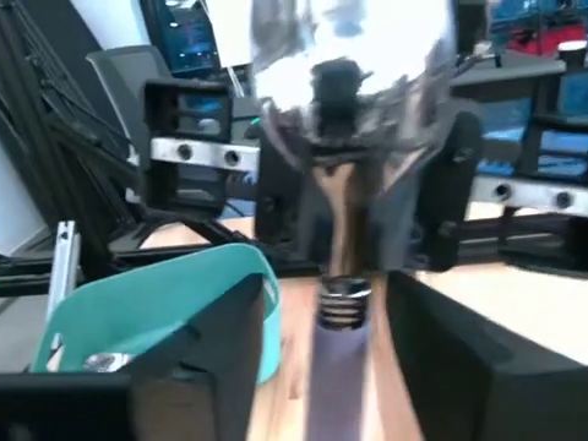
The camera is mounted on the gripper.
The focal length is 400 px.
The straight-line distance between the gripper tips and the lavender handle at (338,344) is 0.016 metres.
